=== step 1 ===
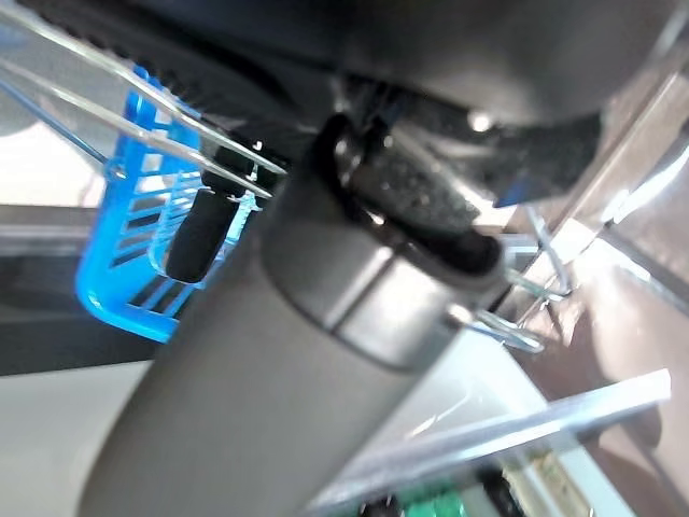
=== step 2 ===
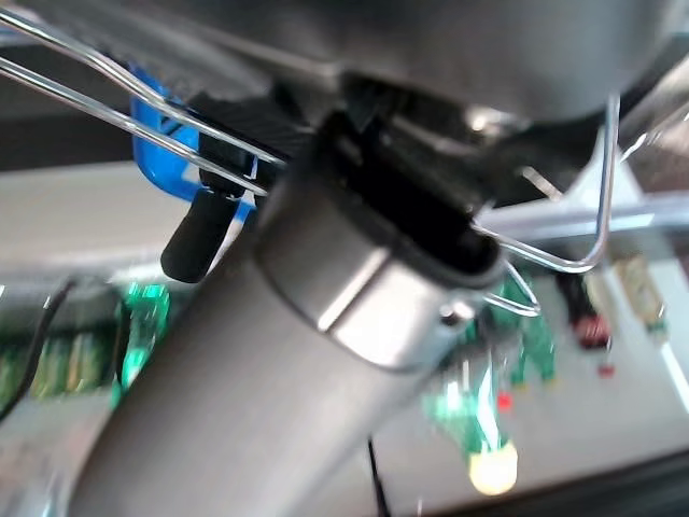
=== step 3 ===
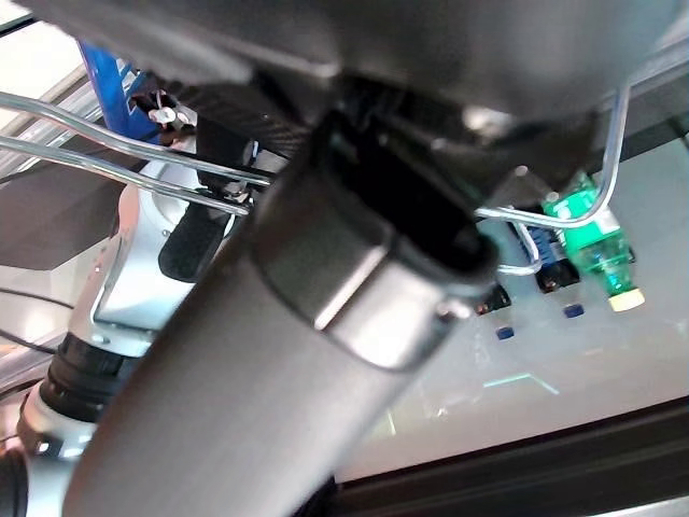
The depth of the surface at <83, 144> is 67.1 cm.
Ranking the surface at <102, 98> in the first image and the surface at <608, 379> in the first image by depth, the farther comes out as the surface at <608, 379> in the first image.
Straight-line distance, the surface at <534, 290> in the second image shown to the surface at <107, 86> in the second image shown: 94.1 cm.
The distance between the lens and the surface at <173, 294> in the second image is 44.8 cm.
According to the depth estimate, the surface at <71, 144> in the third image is 67.5 cm from the camera.
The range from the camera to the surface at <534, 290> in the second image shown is 71.0 cm.
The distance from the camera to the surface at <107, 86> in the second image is 58.5 cm.
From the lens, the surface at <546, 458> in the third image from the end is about 67.9 cm away.
